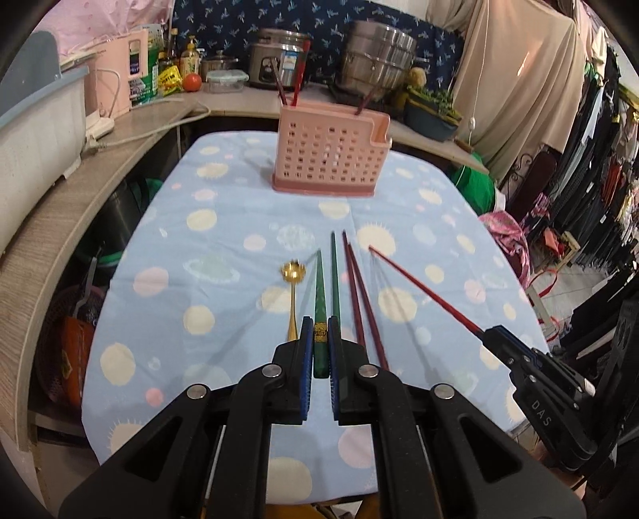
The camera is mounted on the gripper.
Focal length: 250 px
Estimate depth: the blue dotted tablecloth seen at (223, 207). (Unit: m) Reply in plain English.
In this image, the depth of the blue dotted tablecloth seen at (223, 207) is roughly 0.343 m.

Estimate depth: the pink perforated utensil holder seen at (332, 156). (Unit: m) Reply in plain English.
In this image, the depth of the pink perforated utensil holder seen at (332, 156) is roughly 0.358 m.

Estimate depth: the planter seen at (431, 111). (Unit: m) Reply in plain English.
In this image, the depth of the planter seen at (431, 111) is roughly 0.684 m.

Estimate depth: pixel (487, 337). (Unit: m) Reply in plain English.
In this image, the depth of pixel (487, 337) is roughly 0.164 m.

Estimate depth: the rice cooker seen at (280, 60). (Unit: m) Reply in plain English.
In this image, the depth of the rice cooker seen at (280, 60) is roughly 0.665 m.

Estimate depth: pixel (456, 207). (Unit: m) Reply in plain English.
In this image, the depth of pixel (456, 207) is roughly 0.502 m.

